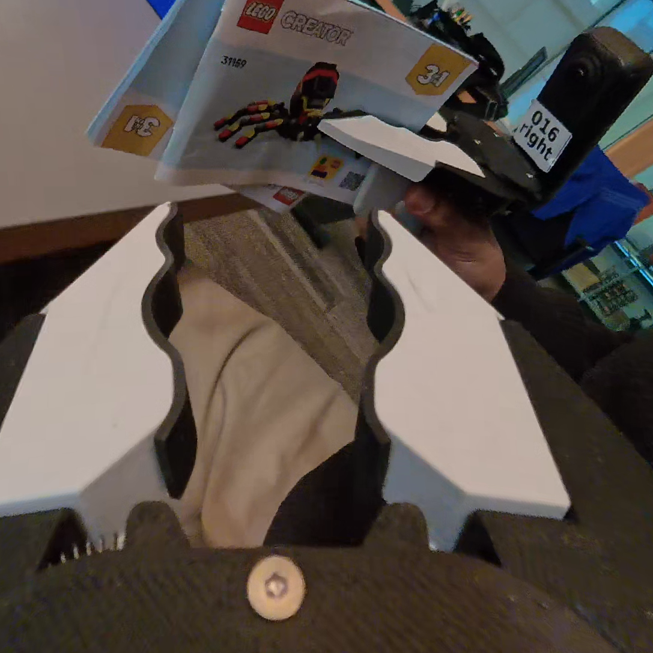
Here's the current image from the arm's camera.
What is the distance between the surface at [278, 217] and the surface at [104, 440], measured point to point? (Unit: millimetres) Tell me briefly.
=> Around 1965mm.
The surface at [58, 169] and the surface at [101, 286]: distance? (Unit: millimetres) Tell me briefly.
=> Estimated: 179mm.
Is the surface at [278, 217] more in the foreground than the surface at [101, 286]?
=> no
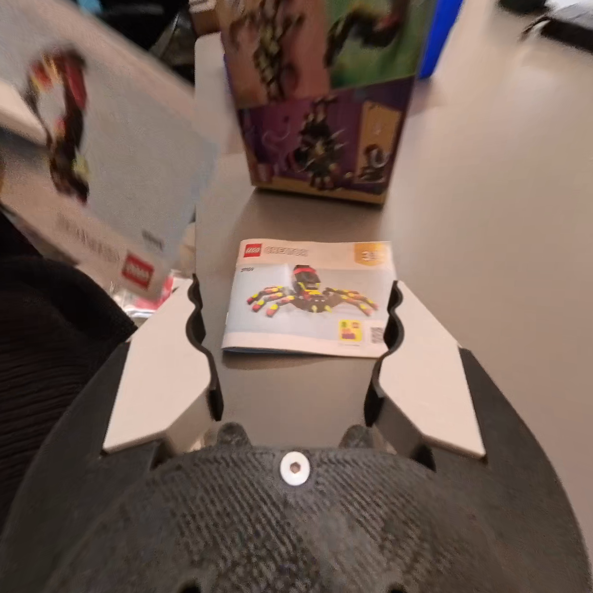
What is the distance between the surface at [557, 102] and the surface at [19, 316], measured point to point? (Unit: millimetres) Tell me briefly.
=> Around 567mm.
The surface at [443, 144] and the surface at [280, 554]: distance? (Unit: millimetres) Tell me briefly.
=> Estimated: 362mm.
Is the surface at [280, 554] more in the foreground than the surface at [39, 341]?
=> yes
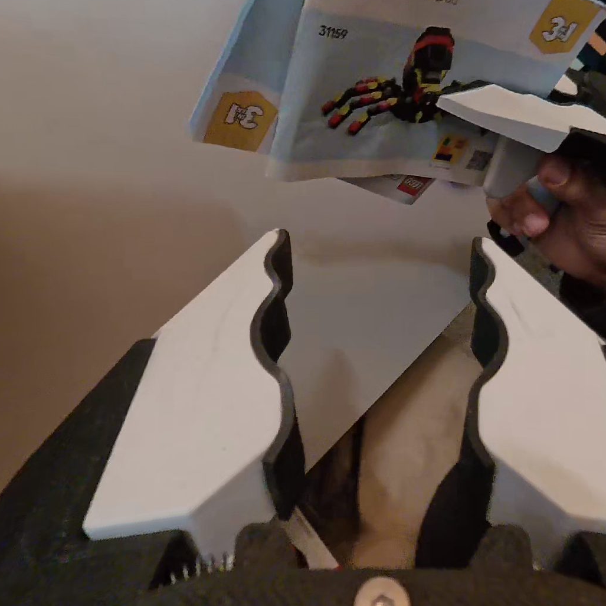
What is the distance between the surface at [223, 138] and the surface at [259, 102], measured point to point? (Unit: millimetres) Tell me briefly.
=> Around 21mm.
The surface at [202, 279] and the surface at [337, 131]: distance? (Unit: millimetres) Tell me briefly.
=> Estimated: 95mm.
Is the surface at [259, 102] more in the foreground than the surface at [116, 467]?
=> no
